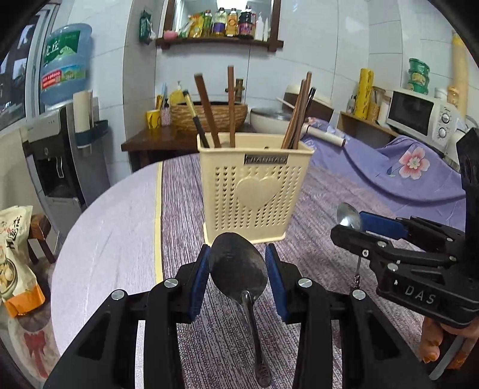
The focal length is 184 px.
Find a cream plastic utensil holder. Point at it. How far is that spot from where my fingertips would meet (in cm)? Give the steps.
Where the fingertips would meet: at (238, 248), depth: about 13.1 cm
Cream plastic utensil holder: at (254, 192), depth: about 22.6 cm
Ahead = object depth - fingertip depth = 22.6 - 13.1 = 9.5 cm
Right of the fingertips: about 2.0 cm
Down from the fingertips: about -4.6 cm
Straight-line distance = sqrt(ahead^2 + right^2 + down^2) = sqrt(9.5^2 + 2.0^2 + (-4.6)^2) = 10.7 cm
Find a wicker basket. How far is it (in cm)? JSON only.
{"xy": [220, 117], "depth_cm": 71.2}
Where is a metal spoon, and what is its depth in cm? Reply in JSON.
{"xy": [237, 263], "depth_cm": 10.7}
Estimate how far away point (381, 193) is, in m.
0.586
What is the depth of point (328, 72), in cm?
91.0
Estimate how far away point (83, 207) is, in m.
0.630
